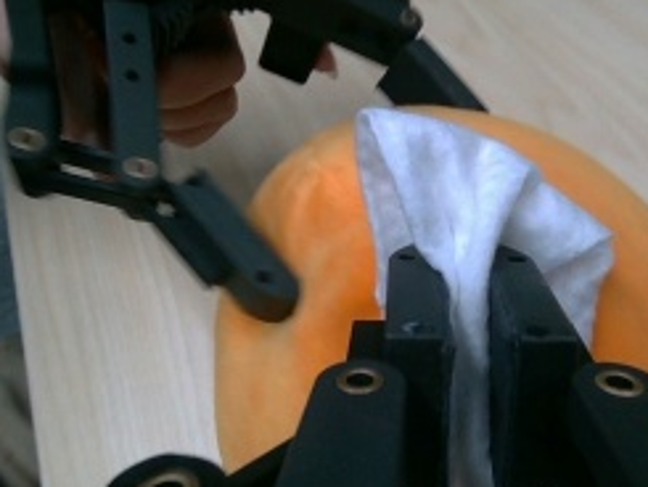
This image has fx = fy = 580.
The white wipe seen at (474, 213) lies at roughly 3.7 inches from the camera.
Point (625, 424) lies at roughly 2.2 inches from the camera.
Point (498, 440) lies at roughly 3.0 inches from the camera.
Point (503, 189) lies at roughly 3.7 inches from the camera.
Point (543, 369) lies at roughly 2.7 inches from the camera.
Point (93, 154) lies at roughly 5.4 inches from the camera.
